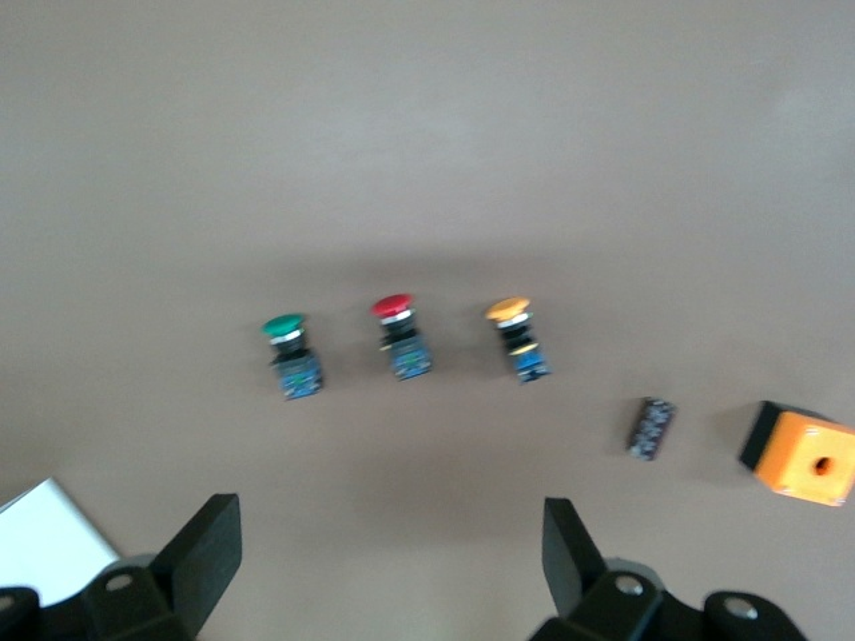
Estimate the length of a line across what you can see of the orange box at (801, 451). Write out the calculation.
Real size ≈ 8.6 cm
Opposite edges: (788, 495), (814, 414)
Size in the image = √((814 − 788)² + (495 − 414)²) = 85 px
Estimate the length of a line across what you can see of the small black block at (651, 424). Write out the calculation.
Real size ≈ 6.8 cm
Opposite edges: (637, 457), (663, 399)
Size in the image = √((663 − 637)² + (457 − 399)²) = 64 px
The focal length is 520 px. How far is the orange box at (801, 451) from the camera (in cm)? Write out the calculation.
Distance = focal length × real size ÷ size in the image = 520 × 8.6 ÷ 85 = 52.6 cm
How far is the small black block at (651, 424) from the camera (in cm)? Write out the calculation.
Distance = focal length × real size ÷ size in the image = 520 × 6.8 ÷ 64 = 55.2 cm
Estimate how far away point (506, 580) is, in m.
0.604
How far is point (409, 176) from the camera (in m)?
0.487
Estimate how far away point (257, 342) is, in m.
0.521
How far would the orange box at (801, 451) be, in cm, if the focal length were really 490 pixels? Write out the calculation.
Distance = focal length × real size ÷ size in the image = 490 × 8.6 ÷ 85 = 49.6 cm
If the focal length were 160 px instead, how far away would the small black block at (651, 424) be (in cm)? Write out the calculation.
Distance = focal length × real size ÷ size in the image = 160 × 6.8 ÷ 64 = 17.0 cm
